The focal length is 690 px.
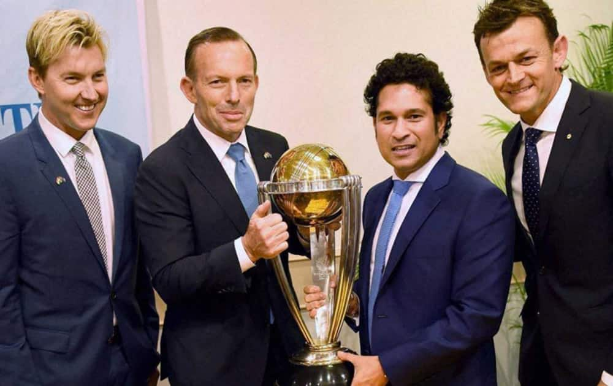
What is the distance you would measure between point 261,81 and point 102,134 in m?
1.19

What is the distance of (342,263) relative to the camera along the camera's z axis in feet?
6.55

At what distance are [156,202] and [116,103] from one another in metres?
1.17

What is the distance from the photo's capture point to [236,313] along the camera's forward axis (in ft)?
6.69

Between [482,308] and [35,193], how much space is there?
1.34m

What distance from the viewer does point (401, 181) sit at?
7.01 feet

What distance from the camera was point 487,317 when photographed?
1.88m

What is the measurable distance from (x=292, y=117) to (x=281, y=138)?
3.82 feet

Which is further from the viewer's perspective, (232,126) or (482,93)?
(482,93)

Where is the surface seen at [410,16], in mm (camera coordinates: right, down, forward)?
(560, -954, 3727)

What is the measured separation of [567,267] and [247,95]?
108 cm

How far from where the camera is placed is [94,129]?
7.71 ft

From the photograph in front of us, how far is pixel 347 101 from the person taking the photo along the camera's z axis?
11.8ft

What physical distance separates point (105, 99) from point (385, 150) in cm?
93

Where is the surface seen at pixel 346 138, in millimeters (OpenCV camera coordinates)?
(207, -284, 3621)

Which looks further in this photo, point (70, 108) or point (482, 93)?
point (482, 93)

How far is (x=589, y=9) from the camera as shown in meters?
4.12

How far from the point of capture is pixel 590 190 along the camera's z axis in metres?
1.96

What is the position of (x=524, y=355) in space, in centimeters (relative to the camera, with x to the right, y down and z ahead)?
(71, 53, 225)

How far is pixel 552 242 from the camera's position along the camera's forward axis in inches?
80.0

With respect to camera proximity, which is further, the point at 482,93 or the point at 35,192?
the point at 482,93
